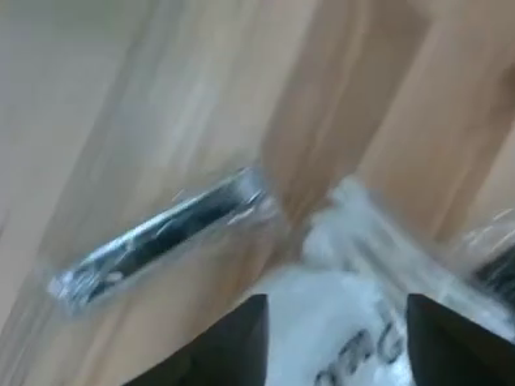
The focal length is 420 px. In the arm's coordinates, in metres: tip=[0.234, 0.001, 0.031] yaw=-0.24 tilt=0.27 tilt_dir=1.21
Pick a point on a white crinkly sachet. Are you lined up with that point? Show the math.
White crinkly sachet: pixel (350, 359)
Spot straight below the gripper: (335, 294)
Gap right in the picture ≈ 0.005 m
Gap up in the picture ≈ -0.019 m
Picture right, in the arm's axes = (cos(yaw), sin(yaw)) = (cos(-0.24), sin(-0.24)) = (0.971, -0.238)
Picture up, in the arm's axes = (-sin(yaw), cos(yaw)) = (0.238, 0.971)
Move = gap right · picture right + gap up · picture up = 0.005 · (0.971, -0.238) + (-0.019) · (0.238, 0.971) = (0.000, -0.020) m
Target = tip + move = (0.234, 0.001) + (0.000, -0.020) = (0.234, -0.019) m
Distance to move = √(0.000² + (-0.020)²) = 0.02000 m
Lined up (within 0.02 m)? 0.02000 ≥ 0.02, so no
